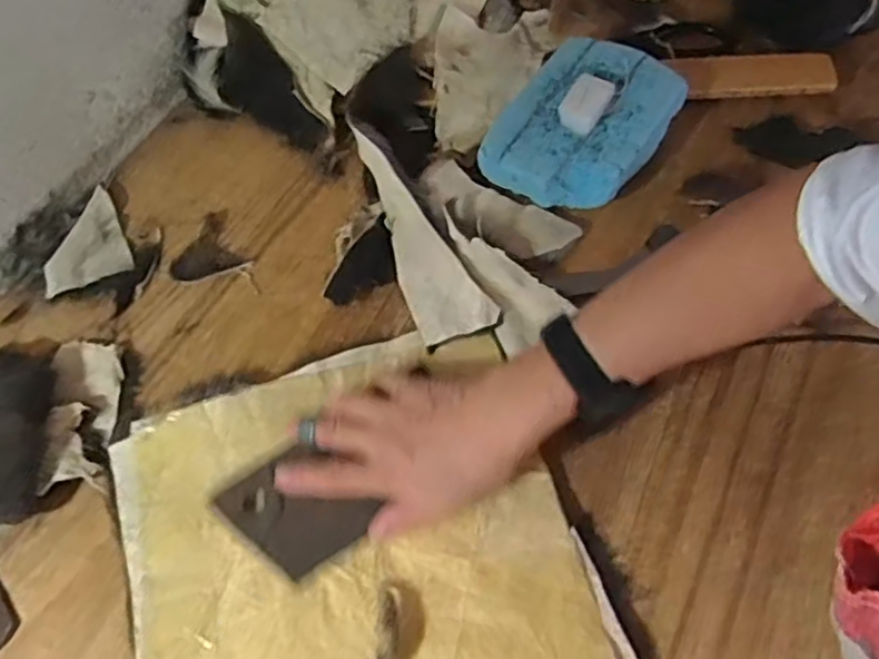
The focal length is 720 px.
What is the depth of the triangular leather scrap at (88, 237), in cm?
64.7
